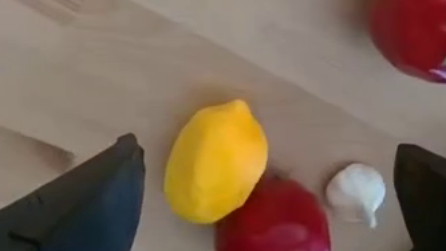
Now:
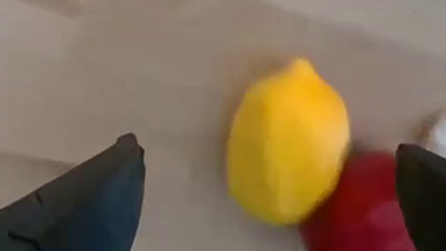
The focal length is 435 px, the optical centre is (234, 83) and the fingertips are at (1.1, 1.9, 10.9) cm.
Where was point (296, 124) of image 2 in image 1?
[224, 151]
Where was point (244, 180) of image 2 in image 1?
[176, 186]
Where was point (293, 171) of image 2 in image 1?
[214, 186]
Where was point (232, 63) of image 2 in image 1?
[188, 90]
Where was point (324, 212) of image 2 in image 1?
[233, 223]
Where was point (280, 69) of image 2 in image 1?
[223, 103]
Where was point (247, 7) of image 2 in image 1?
[208, 49]
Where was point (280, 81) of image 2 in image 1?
[221, 113]
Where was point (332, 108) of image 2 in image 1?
[256, 144]
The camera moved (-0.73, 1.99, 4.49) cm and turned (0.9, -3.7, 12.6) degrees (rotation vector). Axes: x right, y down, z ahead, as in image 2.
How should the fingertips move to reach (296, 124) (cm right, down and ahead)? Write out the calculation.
Same point in image 1: (224, 151)
Lens distortion: small
Corrected for the turn = (224, 151) rotated by (-0.9, 3.7, -12.6) degrees = (268, 156)
Parallax in y = 156 - 124 = 32 px
Pixels from centre = 156 - 83 = 73 px
Depth = (focal length × move down - pixels from centre × move ahead) / parallax = (435 × 1.99 - 73 × 4.49) / 32 = (865.65 - 327.77) / 32 = 537.88 / 32 = 16.8 cm
Right of the camera = (x - centre x) × depth / focal length = (296 - 234) × 16.8 / 435 = 2.4 cm
Down from the camera = (y - centre y) × depth / focal length = (124 - 83) × 16.8 / 435 = 1.6 cm
Offset = (right, down, depth) - fingertips = (2.4, 1.6, 16.8) - (1.1, 1.9, 10.9) = (1.3, -0.3, 5.9) cm
Between the fingers? no
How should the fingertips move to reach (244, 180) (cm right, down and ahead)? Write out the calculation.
Same point in image 1: (176, 186)
Lens distortion: small
Corrected for the turn = (176, 186) rotated by (-0.9, 3.7, -12.6) degrees = (229, 200)
Parallax in y = 200 - 180 = 20 px
Pixels from centre = 200 - 83 = 117 px
Depth = (focal length × move down - pixels from centre × move ahead) / parallax = (435 × 1.99 - 117 × 4.49) / 20 = (865.65 - 525.33) / 20 = 340.32 / 20 = 17.0 cm
Right of the camera = (x - centre x) × depth / focal length = (244 - 234) × 17.0 / 435 = 0.4 cm
Down from the camera = (y - centre y) × depth / focal length = (180 - 83) × 17.0 / 435 = 3.8 cm
Offset = (right, down, depth) - fingertips = (0.4, 3.8, 17.0) - (1.1, 1.9, 10.9) = (-0.7, 1.9, 6.1) cm
Between the fingers? no
